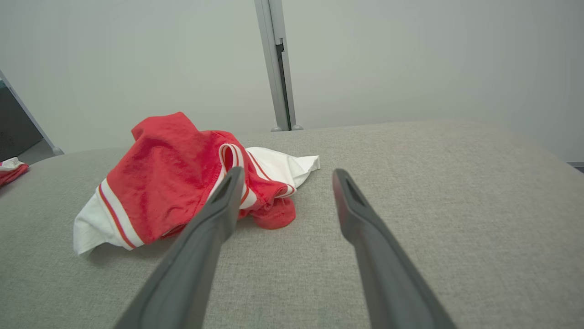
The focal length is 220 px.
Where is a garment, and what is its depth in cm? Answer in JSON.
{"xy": [153, 193], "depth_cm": 19.7}
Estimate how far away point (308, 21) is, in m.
0.57
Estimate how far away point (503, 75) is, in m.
0.57
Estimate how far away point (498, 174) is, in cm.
25.9
